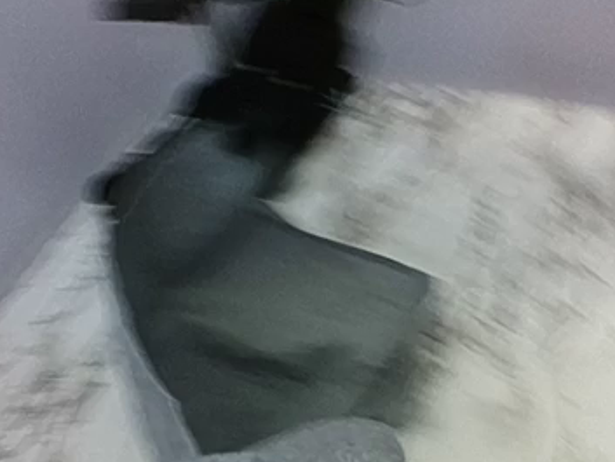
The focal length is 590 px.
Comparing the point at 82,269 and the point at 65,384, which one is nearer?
the point at 65,384

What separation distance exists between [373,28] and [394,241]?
323mm

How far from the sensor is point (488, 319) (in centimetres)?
48.7

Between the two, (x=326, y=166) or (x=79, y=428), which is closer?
(x=79, y=428)

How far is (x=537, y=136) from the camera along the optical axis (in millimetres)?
642

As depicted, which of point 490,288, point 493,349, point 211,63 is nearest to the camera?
point 493,349

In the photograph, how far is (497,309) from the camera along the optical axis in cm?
49.2

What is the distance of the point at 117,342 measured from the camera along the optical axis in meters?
0.58

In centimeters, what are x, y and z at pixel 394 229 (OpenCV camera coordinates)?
(8.8, -0.2, 59.3)

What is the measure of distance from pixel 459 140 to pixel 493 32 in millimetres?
143

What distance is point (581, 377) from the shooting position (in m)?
0.42

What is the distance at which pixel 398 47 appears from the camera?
752 millimetres

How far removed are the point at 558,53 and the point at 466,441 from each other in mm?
464

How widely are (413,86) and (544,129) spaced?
20.3 cm

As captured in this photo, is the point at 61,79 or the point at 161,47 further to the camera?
the point at 161,47

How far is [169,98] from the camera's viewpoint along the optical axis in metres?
0.85

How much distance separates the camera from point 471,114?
2.290 ft

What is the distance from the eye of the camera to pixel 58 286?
2.186ft

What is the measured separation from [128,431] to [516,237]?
409 mm

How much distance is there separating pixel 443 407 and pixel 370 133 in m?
0.38

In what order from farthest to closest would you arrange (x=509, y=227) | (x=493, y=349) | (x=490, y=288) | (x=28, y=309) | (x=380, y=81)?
1. (x=380, y=81)
2. (x=28, y=309)
3. (x=509, y=227)
4. (x=490, y=288)
5. (x=493, y=349)

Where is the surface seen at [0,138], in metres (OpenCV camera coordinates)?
(-0.367, -0.112, 0.634)

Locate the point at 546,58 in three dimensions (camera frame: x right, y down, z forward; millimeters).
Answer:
(282, -210, 644)
